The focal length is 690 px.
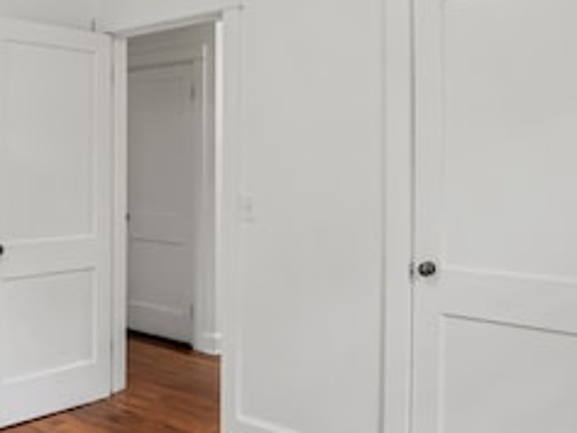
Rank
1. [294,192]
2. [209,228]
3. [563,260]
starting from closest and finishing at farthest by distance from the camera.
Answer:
[563,260], [294,192], [209,228]

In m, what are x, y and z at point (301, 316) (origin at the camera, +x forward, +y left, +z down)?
(3.19, -0.03, 0.44)

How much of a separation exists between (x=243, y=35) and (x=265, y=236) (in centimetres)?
95

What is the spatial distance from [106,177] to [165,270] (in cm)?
168

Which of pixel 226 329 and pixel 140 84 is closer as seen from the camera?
pixel 226 329

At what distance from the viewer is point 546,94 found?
105 inches

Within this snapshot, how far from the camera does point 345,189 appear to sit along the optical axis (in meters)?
3.03

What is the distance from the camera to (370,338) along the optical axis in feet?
9.90

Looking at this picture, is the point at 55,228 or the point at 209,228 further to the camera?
the point at 209,228

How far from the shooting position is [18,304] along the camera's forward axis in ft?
11.0

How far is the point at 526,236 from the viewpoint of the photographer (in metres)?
2.73

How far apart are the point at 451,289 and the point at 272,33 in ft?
4.34

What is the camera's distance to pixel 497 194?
2.76m

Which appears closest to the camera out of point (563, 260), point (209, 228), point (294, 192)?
point (563, 260)

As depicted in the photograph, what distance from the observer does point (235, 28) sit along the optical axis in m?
3.27

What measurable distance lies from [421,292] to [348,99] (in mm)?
825

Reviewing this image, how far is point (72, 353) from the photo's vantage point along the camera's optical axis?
3.63 metres

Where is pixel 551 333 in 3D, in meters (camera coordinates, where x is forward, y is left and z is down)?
(2.71, -0.85, 0.39)

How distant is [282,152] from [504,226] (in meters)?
0.94

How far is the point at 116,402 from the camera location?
3813 millimetres

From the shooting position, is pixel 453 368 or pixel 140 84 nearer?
pixel 453 368

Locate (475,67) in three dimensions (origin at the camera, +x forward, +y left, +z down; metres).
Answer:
(2.76, -0.65, -0.56)

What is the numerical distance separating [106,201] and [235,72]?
110 centimetres
